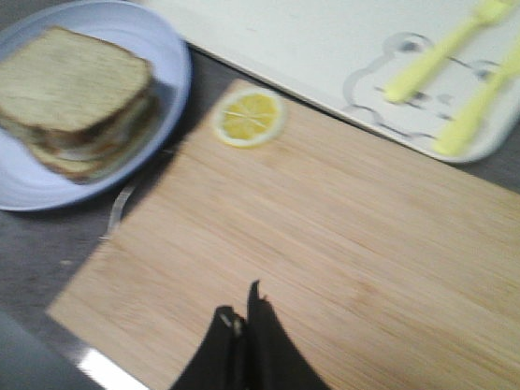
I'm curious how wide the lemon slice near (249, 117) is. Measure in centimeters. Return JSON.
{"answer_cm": 6.0}
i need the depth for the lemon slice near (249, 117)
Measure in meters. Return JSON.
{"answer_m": 0.377}
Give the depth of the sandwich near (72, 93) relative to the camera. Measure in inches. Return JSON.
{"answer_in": 14.2}
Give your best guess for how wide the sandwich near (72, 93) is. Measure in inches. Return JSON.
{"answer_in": 5.5}
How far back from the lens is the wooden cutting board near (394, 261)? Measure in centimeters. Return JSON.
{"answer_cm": 31.3}
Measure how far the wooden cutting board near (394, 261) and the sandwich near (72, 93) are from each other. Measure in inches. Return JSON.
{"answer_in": 10.7}
